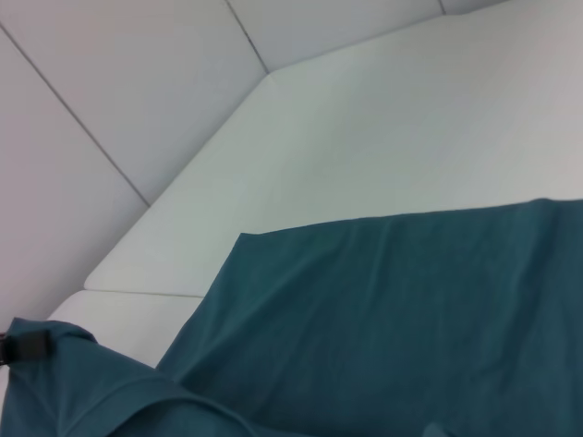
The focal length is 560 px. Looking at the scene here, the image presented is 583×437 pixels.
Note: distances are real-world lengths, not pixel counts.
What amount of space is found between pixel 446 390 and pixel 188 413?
0.582 ft

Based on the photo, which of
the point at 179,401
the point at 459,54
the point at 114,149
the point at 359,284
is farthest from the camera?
the point at 114,149

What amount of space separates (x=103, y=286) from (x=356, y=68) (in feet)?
1.805

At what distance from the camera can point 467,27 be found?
2.824 feet

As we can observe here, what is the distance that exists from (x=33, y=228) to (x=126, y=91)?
0.294m

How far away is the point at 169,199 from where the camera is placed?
0.992m

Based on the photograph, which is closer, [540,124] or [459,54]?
[540,124]

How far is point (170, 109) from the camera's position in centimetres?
108.8

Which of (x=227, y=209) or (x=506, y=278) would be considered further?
(x=227, y=209)

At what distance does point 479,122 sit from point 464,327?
303 mm

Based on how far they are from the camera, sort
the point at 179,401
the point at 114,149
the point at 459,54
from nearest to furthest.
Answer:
the point at 179,401 → the point at 459,54 → the point at 114,149

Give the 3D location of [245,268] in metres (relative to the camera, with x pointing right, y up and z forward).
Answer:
(-0.052, -0.056, 0.631)

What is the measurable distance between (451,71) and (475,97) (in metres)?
0.104

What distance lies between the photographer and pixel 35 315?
919 mm

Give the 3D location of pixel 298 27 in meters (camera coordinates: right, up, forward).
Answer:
(0.015, 0.378, 1.112)

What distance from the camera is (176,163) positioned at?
109.9cm

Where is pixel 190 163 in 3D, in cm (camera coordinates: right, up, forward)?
(-19.2, 10.4, 107.1)

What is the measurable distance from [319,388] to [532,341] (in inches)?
6.34

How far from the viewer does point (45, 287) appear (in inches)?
36.77

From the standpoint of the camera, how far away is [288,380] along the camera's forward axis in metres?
0.461

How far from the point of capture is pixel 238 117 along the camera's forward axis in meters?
1.126

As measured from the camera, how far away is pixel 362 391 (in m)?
0.414

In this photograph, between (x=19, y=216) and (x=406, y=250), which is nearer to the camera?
(x=406, y=250)
